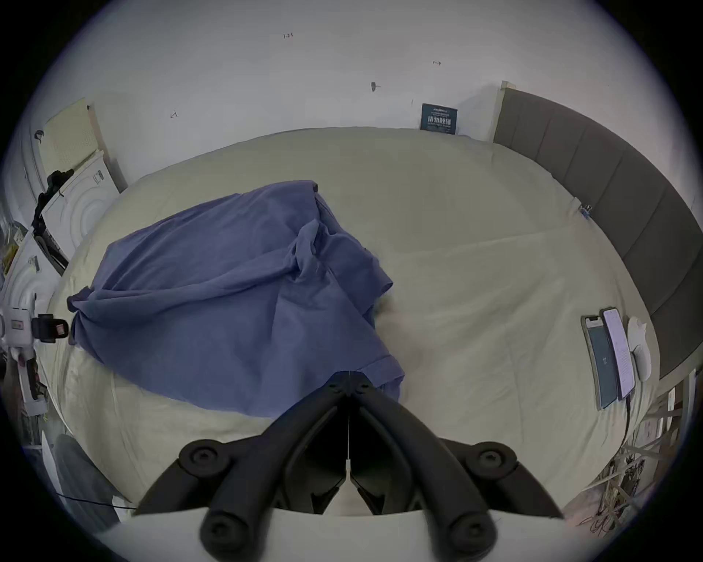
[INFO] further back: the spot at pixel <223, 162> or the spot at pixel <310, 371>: the spot at pixel <223, 162>
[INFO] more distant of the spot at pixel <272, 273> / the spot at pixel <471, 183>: the spot at pixel <471, 183>
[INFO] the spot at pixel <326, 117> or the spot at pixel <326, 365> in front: the spot at pixel <326, 365>
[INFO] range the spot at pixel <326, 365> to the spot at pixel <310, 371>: 0.013 metres
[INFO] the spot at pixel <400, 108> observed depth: 0.682 metres
